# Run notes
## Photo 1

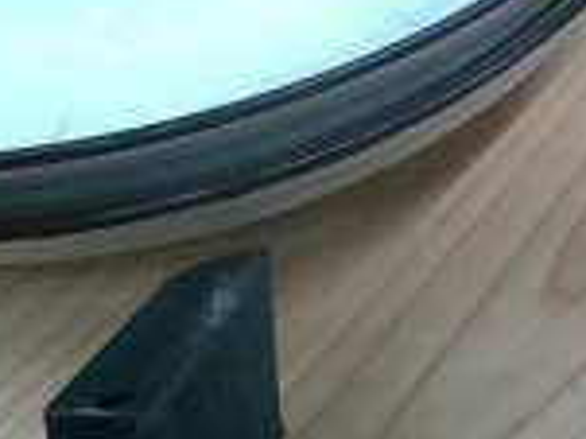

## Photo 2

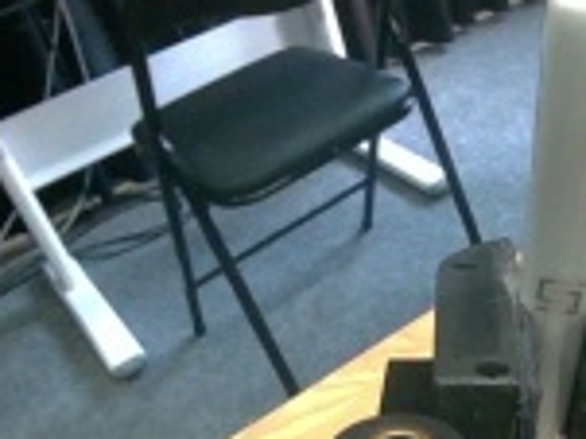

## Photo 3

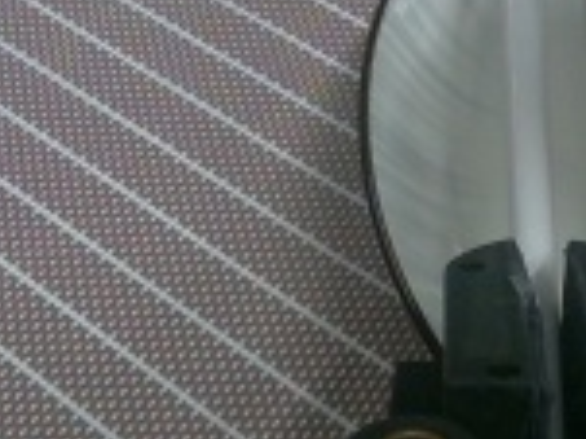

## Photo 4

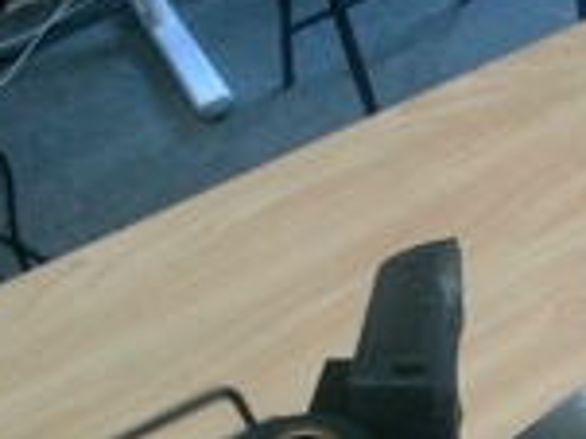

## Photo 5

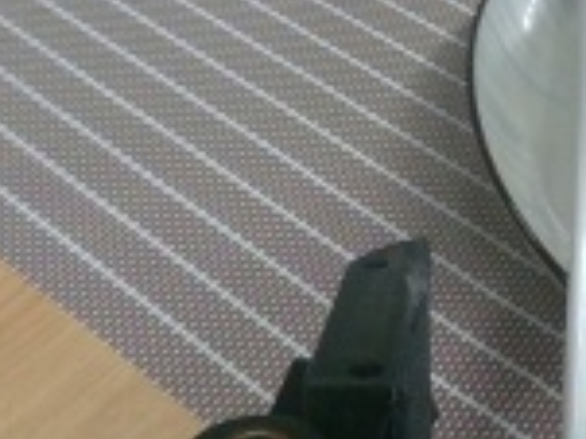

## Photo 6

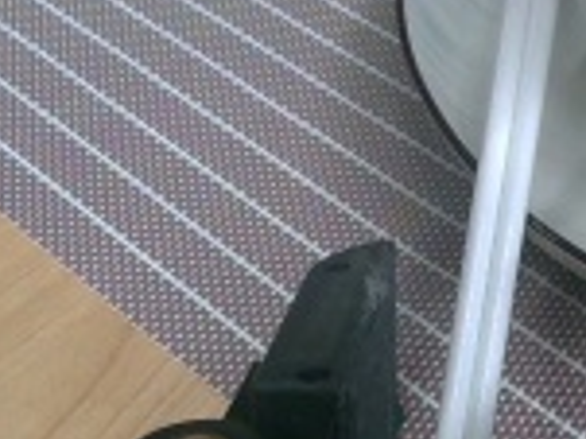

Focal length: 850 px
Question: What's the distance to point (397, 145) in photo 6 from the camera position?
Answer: 20.6 cm

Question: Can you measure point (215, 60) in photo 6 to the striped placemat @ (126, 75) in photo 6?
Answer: 2.2 cm

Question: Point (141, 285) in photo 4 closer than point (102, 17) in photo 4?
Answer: yes

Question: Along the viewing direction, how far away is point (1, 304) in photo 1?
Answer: 12.1 cm

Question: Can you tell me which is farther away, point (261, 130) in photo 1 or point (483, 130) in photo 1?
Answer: point (483, 130) in photo 1

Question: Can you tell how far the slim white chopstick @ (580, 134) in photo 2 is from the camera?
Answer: 7.1 cm

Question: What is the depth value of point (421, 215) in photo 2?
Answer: 177.8 cm

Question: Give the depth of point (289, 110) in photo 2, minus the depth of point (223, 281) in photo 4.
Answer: 90.4 cm

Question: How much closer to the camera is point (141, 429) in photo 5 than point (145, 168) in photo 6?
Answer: 3.0 cm

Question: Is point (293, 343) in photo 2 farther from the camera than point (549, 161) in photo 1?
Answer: yes

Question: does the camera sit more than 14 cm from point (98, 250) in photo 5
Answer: yes

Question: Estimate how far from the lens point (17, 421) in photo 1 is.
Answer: 11.1 cm

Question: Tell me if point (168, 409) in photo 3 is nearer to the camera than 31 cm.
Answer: yes

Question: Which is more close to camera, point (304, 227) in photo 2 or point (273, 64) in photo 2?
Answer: point (273, 64) in photo 2

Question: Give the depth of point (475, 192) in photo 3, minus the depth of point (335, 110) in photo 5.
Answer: -8.1 cm

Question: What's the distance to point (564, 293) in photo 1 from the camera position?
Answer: 10.8 cm

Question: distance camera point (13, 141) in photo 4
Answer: 175.2 cm

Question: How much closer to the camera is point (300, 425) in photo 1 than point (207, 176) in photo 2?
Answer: 114.2 cm

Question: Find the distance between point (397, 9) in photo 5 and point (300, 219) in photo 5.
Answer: 8.0 cm

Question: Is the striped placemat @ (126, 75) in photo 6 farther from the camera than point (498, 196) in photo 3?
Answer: yes

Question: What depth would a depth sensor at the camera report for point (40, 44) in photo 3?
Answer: 20.8 cm

